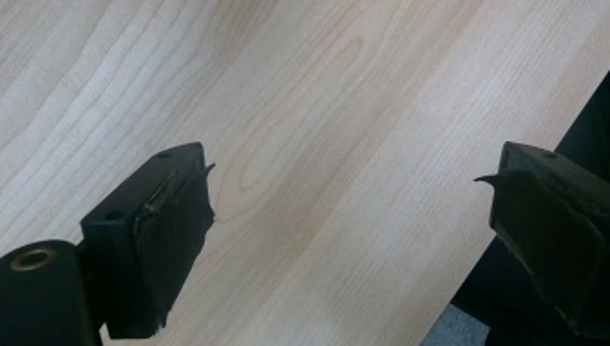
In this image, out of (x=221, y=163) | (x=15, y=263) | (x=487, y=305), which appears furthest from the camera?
(x=487, y=305)

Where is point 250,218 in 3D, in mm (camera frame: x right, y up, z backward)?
(-29, -25, -215)

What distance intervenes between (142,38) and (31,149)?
0.08 meters

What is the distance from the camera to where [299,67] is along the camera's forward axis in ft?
0.71

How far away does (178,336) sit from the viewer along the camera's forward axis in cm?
21.5

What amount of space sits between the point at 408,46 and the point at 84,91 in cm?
17.7

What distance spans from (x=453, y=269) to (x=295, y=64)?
5.70 inches

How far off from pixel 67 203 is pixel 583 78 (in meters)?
0.30

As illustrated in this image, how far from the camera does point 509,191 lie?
95mm

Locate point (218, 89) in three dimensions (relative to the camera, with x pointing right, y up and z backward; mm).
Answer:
(-47, 45, -214)

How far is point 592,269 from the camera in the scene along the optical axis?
68 mm

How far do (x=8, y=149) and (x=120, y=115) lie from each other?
6.0cm

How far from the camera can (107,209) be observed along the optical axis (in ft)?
0.24

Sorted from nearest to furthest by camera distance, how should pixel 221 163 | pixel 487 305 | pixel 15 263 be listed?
pixel 15 263 < pixel 221 163 < pixel 487 305

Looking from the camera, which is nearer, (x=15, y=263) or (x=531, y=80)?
(x=15, y=263)

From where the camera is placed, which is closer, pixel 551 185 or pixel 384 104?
pixel 551 185

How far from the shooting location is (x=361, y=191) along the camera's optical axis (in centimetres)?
21.7

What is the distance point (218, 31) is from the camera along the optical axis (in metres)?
0.21

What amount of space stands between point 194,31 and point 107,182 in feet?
0.30

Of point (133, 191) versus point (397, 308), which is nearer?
point (133, 191)

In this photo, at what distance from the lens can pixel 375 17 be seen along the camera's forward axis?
0.22 metres

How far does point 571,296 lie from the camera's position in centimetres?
7.3

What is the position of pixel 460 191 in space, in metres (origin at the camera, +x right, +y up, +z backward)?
(0.089, -0.010, -0.219)
